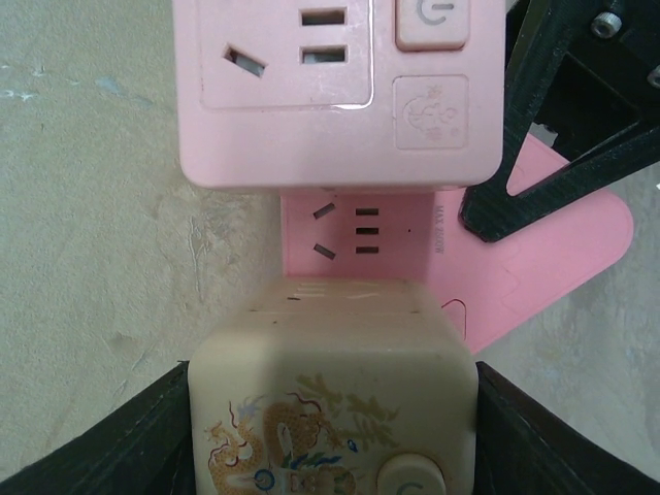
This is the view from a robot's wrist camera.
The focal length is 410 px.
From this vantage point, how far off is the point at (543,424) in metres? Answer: 0.065 metres
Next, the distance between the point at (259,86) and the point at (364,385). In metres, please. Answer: 0.057 metres
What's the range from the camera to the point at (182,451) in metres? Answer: 0.082 metres
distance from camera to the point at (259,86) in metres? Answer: 0.073 metres
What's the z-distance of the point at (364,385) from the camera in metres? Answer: 0.073 metres
